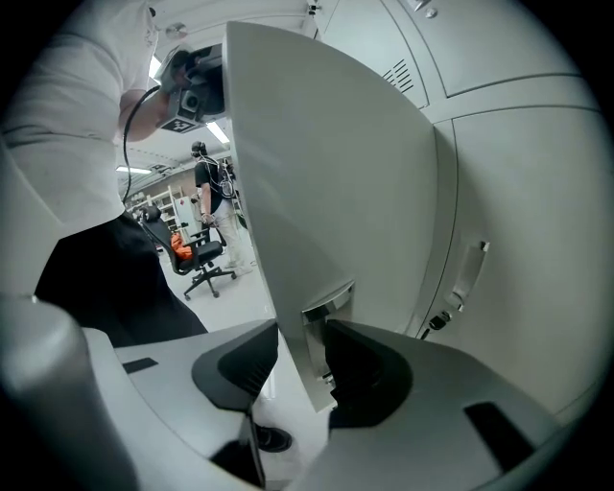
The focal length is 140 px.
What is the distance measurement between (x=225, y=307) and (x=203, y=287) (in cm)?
54.7

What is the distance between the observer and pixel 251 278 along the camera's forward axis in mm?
1628

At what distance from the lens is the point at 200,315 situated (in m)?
1.12

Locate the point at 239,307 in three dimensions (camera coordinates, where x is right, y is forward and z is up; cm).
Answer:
(-58.6, 122.0, -54.8)

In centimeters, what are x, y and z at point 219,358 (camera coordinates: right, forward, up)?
(-3.3, 4.5, -4.4)

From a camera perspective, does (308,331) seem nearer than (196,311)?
Yes

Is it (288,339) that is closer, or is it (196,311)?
(288,339)

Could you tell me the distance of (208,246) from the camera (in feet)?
4.66

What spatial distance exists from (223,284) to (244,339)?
1.78 m

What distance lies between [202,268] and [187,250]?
33.6 cm

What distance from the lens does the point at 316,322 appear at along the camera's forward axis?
91 mm

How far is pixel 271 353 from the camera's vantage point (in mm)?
84

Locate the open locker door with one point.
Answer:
(326, 173)

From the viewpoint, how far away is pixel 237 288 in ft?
4.84

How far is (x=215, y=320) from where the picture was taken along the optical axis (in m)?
1.07

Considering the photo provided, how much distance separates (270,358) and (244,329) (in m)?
0.03

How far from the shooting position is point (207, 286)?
4.991ft

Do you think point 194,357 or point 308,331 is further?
point 308,331
